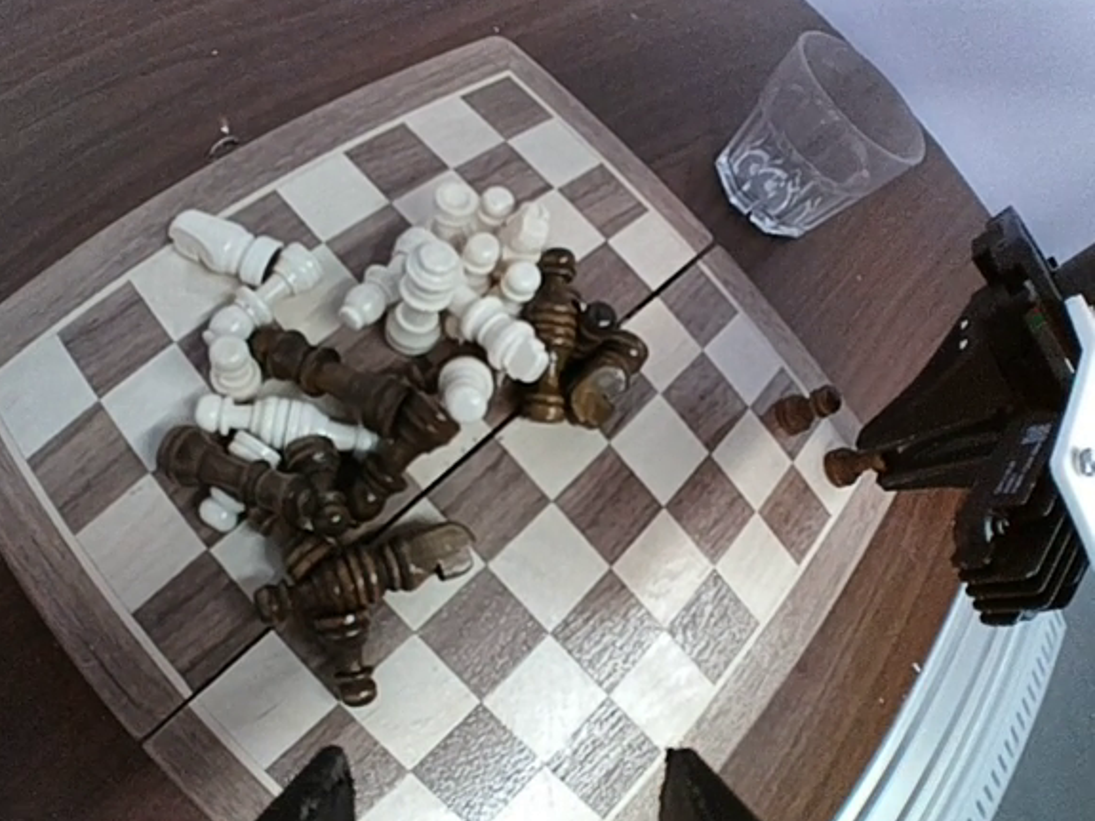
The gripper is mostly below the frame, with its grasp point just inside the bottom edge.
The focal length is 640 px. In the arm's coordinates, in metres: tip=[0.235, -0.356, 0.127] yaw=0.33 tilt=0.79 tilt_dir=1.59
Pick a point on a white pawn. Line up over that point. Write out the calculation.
White pawn: at (467, 381)
Going straight down, the gripper lands at: (416, 722)
Error right in the picture ~ 0.005 m
Error up in the picture ~ 0.095 m
Picture right, in the arm's axes = (cos(yaw), sin(yaw)) = (cos(0.33), sin(0.33)) = (0.946, 0.324)
Picture up, in the arm's axes = (-sin(yaw), cos(yaw)) = (-0.324, 0.946)
Move = error right * picture right + error up * picture up = 0.005 * (0.946, 0.324) + 0.095 * (-0.324, 0.946) = (-0.026, 0.091) m
New position = tip + move = (0.235, -0.356) + (-0.026, 0.091) = (0.209, -0.265) m
Length of the move = sqrt((-0.026)**2 + 0.091**2) = 0.095 m
Lined up before the move (within 0.02 m)? 0.095 >= 0.02, so no
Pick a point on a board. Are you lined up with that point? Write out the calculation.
Board: at (665, 553)
Going straight down, the gripper lands at: (416, 722)
Error right in the picture ~ 0.085 m
Error up in the picture ~ 0.056 m
Picture right, in the arm's axes = (cos(yaw), sin(yaw)) = (cos(0.33), sin(0.33)) = (0.946, 0.324)
Picture up, in the arm's axes = (-sin(yaw), cos(yaw)) = (-0.324, 0.946)
Move = error right * picture right + error up * picture up = 0.085 * (0.946, 0.324) + 0.056 * (-0.324, 0.946) = (0.062, 0.081) m
New position = tip + move = (0.235, -0.356) + (0.062, 0.081) = (0.297, -0.275) m
Length of the move = sqrt(0.062**2 + 0.081**2) = 0.102 m
Lined up (within 0.02 m)? 0.102 >= 0.02, so no
